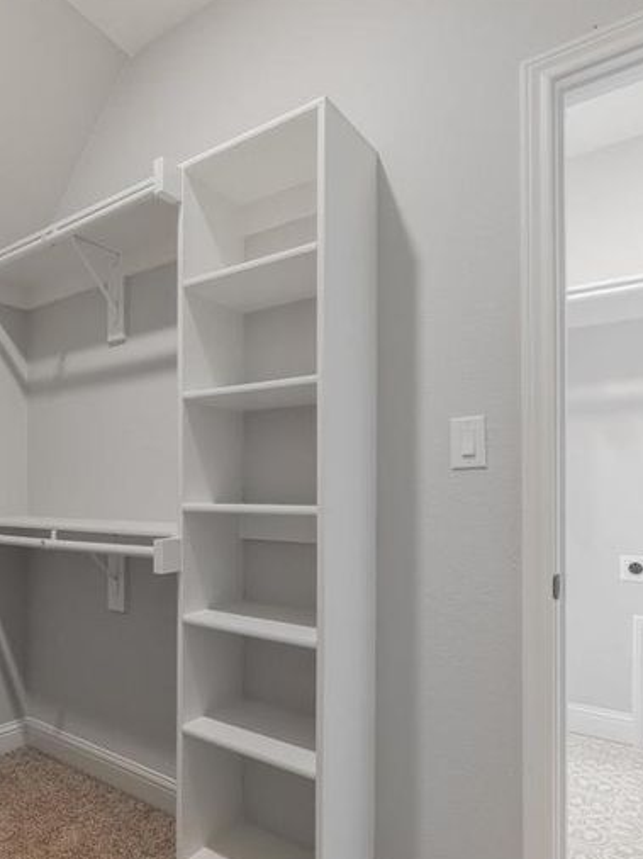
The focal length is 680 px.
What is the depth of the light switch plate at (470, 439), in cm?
156.7
